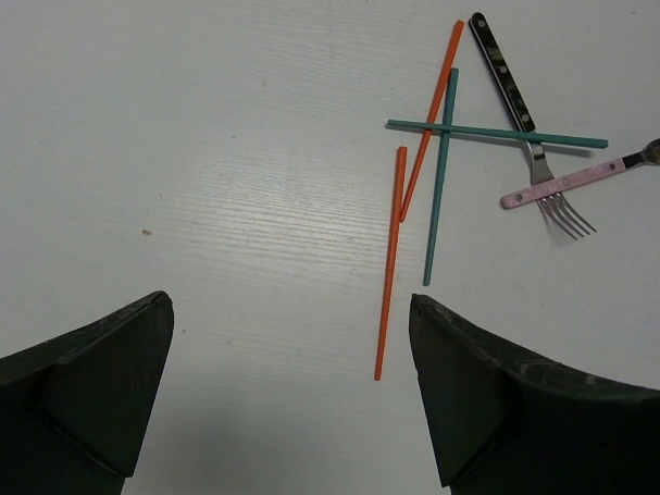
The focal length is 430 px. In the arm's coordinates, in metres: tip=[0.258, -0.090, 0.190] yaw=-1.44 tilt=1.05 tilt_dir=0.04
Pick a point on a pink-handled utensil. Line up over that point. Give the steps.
Pink-handled utensil: at (649, 156)
Going straight down, the gripper lands at: (263, 314)
Offset right in the image ≈ 0.340 m
Offset up in the image ≈ 0.140 m
Image right, in the arm's axes = (cos(yaw), sin(yaw)) = (cos(-1.44), sin(-1.44)) = (0.130, -0.991)
Image up, in the arm's axes = (-sin(yaw), cos(yaw)) = (0.991, 0.130)
Move = offset right × image right + offset up × image up = 0.340 × (0.130, -0.991) + 0.140 × (0.991, 0.130) = (0.183, -0.319) m
Target = tip + move = (0.258, -0.090) + (0.183, -0.319) = (0.441, -0.409) m
Distance to move = √(0.183² + (-0.319)²) = 0.368 m
Lined up to begin with (within 0.02 m)? 0.368 ≥ 0.02, so no
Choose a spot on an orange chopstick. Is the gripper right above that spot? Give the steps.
Orange chopstick: at (448, 61)
Going straight down, the gripper lands at: (263, 314)
Offset right in the image ≈ 0.154 m
Offset up in the image ≈ 0.216 m
Image right, in the arm's axes = (cos(yaw), sin(yaw)) = (cos(-1.44), sin(-1.44)) = (0.130, -0.991)
Image up, in the arm's axes = (-sin(yaw), cos(yaw)) = (0.991, 0.130)
Move = offset right × image right + offset up × image up = 0.154 × (0.130, -0.991) + 0.216 × (0.991, 0.130) = (0.234, -0.125) m
Target = tip + move = (0.258, -0.090) + (0.234, -0.125) = (0.492, -0.215) m
Distance to move = √(0.234² + (-0.125)²) = 0.265 m
Lined up (within 0.02 m)? 0.265 ≥ 0.02, so no
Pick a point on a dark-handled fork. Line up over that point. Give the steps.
Dark-handled fork: at (555, 205)
Going straight down, the gripper lands at: (263, 314)
Offset right in the image ≈ 0.246 m
Offset up in the image ≈ 0.093 m
Image right, in the arm's axes = (cos(yaw), sin(yaw)) = (cos(-1.44), sin(-1.44)) = (0.130, -0.991)
Image up, in the arm's axes = (-sin(yaw), cos(yaw)) = (0.991, 0.130)
Move = offset right × image right + offset up × image up = 0.246 × (0.130, -0.991) + 0.093 × (0.991, 0.130) = (0.124, -0.232) m
Target = tip + move = (0.258, -0.090) + (0.124, -0.232) = (0.382, -0.322) m
Distance to move = √(0.124² + (-0.232)²) = 0.263 m
Lined up to begin with (within 0.02 m)? 0.263 ≥ 0.02, so no
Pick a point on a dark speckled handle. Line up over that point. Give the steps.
Dark speckled handle: at (487, 44)
Going straight down, the gripper lands at: (263, 314)
Offset right in the image ≈ 0.189 m
Offset up in the image ≈ 0.231 m
Image right, in the arm's axes = (cos(yaw), sin(yaw)) = (cos(-1.44), sin(-1.44)) = (0.130, -0.991)
Image up, in the arm's axes = (-sin(yaw), cos(yaw)) = (0.991, 0.130)
Move = offset right × image right + offset up × image up = 0.189 × (0.130, -0.991) + 0.231 × (0.991, 0.130) = (0.253, -0.157) m
Target = tip + move = (0.258, -0.090) + (0.253, -0.157) = (0.511, -0.247) m
Distance to move = √(0.253² + (-0.157)²) = 0.298 m
Lined up to begin with (within 0.02 m)? 0.298 ≥ 0.02, so no
